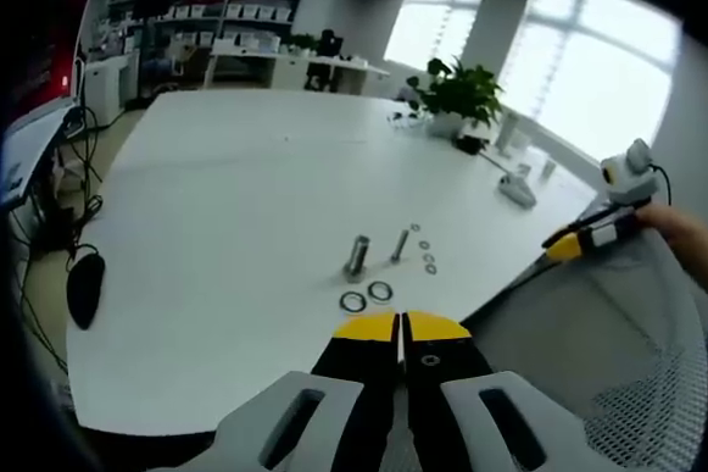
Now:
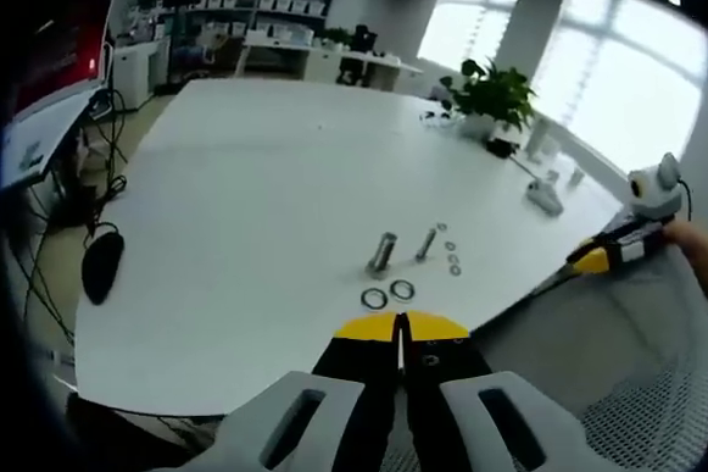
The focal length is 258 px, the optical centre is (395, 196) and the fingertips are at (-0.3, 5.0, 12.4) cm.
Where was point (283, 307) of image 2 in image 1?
[262, 318]
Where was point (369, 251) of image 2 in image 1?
[343, 256]
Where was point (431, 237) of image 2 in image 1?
[405, 237]
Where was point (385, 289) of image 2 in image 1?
[363, 292]
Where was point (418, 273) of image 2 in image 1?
[394, 274]
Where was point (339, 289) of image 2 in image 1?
[316, 296]
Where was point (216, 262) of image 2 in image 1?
[194, 278]
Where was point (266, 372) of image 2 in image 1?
[250, 384]
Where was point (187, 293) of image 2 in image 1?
[168, 310]
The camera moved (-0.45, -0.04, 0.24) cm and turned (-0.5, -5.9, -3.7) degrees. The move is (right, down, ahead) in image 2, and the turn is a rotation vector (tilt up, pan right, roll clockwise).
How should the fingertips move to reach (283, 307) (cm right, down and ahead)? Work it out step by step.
Match in image 1: (262, 318)
Lens distortion: too large to triangulate
Depth ≈ 25.6 cm
Right of the camera ≈ -12.9 cm
Down from the camera ≈ 12.7 cm
From the fingertips = (right, down, depth) - fingertips = (-12.9, 12.7, 25.6) - (-0.3, 5.0, 12.4) = (-12.6, 7.7, 13.2) cm
Between the fingers? no
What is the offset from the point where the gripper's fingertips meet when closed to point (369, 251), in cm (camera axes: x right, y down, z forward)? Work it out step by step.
Match in image 1: (343, 256)
Lens distortion: small
With the camera's turn undone = (343, 256) rotated by (0.5, 5.9, 3.7) degrees = (367, 250)
Shift in x = 367 - 369 = -2 px, too small to triangulate
Depth ≈ 37.3 cm
Right of the camera ≈ -3.8 cm
Down from the camera ≈ 8.1 cm
From the fingertips = (right, down, depth) - fingertips = (-3.8, 8.1, 37.3) - (-0.3, 5.0, 12.4) = (-3.5, 3.1, 24.9) cm
Between the fingers? no
